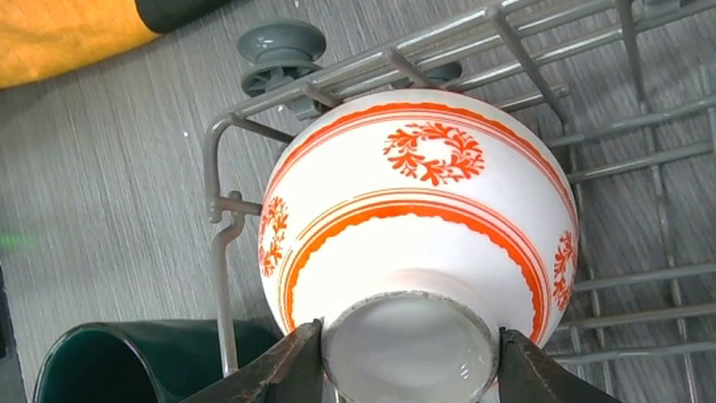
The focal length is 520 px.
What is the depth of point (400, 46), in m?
0.137
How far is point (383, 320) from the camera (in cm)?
13.4
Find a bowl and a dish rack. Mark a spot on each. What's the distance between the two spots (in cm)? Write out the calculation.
Bowl: at (419, 227), depth ≈ 13.4 cm
Dish rack: at (469, 42), depth ≈ 14.0 cm
Difference across the image ≈ 5.3 cm
Depth difference = 14.0 - 13.4 = 0.6 cm
Straight-line distance = √(difference across the image² + depth difference²) = √(5.3² + 0.6²) = 5.3 cm
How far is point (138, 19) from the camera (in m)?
0.299
